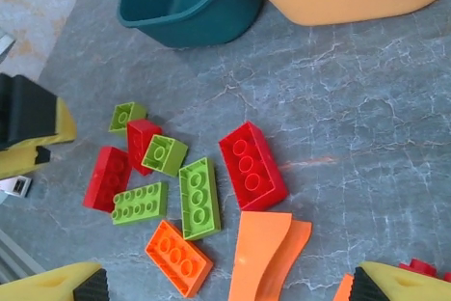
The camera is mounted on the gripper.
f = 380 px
Which of the orange wedge or the orange brick at [178, 257] could be slid right, as the camera sees it, without getting any closer to the other? Answer: The orange wedge.
Filling the blank in 'the orange brick at [178, 257] is to the ___ of the orange wedge', which word makes it false, left or right? Answer: Right.
